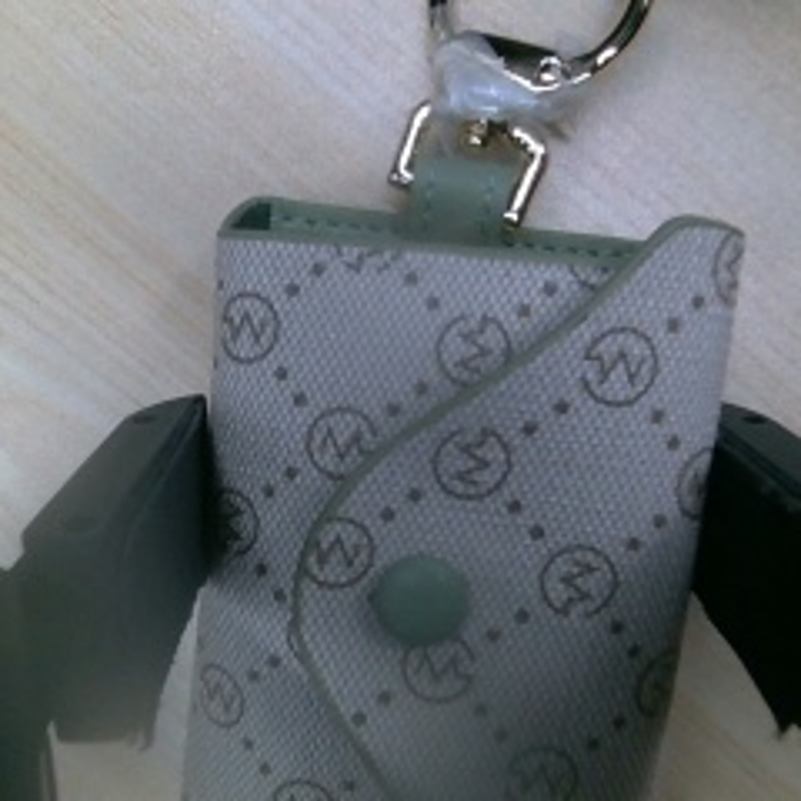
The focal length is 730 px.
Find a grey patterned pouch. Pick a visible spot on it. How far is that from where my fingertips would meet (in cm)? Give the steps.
Where the fingertips would meet: at (430, 442), depth ≈ 11.2 cm
Grey patterned pouch: at (468, 375), depth ≈ 7.7 cm
Forward = object depth - fingertip depth = 7.7 - 11.2 = -3.5 cm
Right of the fingertips ≈ 0.1 cm
Down from the fingertips ≈ -0.9 cm
Distance = √(forward² + right² + down²) = √((-3.5)² + 0.1² + (-0.9)²) = 3.6 cm
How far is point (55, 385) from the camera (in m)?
0.114
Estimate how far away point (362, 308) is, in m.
0.075
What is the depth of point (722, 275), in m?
0.079
